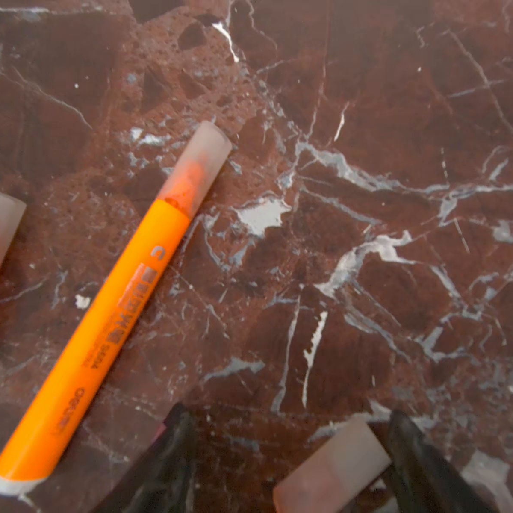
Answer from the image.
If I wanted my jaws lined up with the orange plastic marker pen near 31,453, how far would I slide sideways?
left 7.8 cm
